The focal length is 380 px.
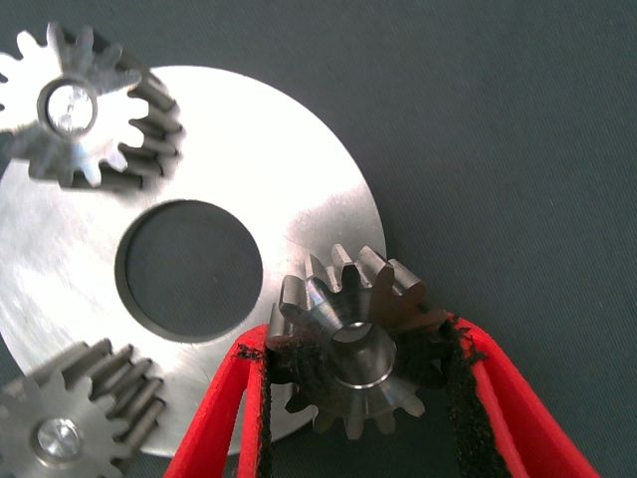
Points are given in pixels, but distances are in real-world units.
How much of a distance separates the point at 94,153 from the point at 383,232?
0.093 meters

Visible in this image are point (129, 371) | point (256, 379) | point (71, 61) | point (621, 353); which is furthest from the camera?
point (621, 353)

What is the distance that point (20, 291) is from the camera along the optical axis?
0.129 metres

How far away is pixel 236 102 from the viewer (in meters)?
0.125

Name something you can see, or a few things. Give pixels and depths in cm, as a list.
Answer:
- round steel plate (300, 199): 13.0 cm
- smaller gear (350, 369): 8.5 cm

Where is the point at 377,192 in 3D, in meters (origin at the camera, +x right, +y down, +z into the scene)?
(0.019, -0.014, 0.136)

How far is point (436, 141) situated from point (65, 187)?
117 millimetres

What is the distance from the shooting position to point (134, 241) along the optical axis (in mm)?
134

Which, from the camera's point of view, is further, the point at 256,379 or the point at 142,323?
the point at 142,323

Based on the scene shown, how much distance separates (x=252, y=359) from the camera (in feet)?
0.263

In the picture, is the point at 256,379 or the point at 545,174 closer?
the point at 256,379

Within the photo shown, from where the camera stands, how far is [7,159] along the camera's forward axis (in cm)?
12.9

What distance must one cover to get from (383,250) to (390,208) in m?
0.016

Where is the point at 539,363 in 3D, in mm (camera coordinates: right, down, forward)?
(83, 51, 147)

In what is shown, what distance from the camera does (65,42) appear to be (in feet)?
0.318

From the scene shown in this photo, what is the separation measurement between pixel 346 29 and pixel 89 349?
0.136m

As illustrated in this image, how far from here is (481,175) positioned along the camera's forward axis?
138 millimetres

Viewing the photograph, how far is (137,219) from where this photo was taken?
0.131m
